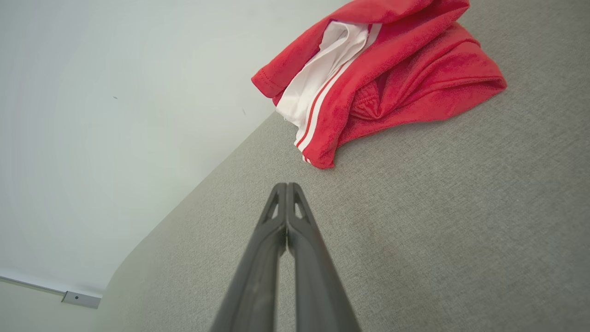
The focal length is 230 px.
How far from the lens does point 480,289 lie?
12.1 cm

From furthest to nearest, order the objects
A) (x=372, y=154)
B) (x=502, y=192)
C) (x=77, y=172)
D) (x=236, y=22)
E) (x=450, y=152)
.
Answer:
(x=77, y=172), (x=236, y=22), (x=372, y=154), (x=450, y=152), (x=502, y=192)

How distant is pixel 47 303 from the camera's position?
31.64 inches

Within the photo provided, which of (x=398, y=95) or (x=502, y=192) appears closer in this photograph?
(x=502, y=192)

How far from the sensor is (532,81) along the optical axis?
15.9cm

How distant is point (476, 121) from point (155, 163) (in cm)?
70.8

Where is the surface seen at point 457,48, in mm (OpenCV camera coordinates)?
(132, -94, 179)

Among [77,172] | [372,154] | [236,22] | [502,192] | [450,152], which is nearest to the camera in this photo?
[502,192]

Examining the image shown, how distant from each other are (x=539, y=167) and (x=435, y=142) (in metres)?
0.063

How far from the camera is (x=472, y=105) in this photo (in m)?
0.173

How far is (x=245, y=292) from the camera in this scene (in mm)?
58

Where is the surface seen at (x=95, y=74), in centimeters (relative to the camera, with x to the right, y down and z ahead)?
(-43.9, -20.1, 48.6)

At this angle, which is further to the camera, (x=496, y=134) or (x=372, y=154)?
(x=372, y=154)

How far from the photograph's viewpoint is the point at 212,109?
0.580 m

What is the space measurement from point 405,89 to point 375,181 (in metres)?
0.081

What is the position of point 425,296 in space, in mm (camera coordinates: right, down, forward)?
(80, 80, 136)

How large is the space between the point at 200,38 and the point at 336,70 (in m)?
0.406

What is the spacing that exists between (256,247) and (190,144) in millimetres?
622

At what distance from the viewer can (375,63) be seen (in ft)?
0.635

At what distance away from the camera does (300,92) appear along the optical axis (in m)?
0.224

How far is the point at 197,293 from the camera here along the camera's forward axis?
0.275 metres

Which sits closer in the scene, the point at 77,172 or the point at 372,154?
the point at 372,154
